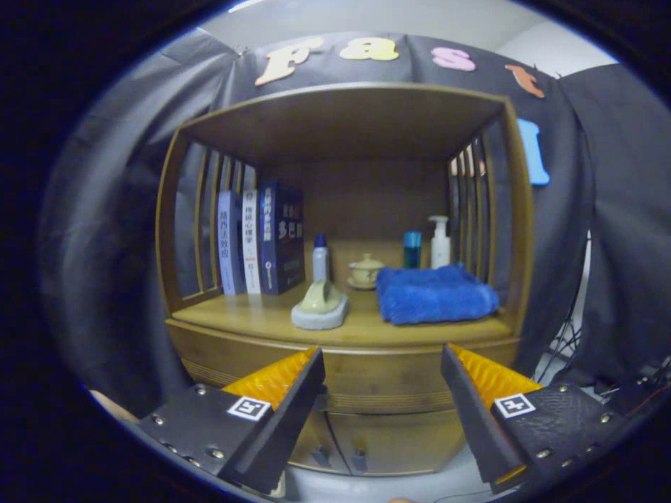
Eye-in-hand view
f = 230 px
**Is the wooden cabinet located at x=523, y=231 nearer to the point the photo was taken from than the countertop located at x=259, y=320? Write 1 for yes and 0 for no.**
1

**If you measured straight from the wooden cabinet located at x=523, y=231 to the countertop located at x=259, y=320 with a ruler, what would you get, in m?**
0.388 m

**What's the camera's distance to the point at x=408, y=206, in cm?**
57.3 cm

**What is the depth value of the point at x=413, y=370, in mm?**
226 mm

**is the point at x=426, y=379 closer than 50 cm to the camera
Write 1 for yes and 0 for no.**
1

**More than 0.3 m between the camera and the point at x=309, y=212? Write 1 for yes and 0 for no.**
1

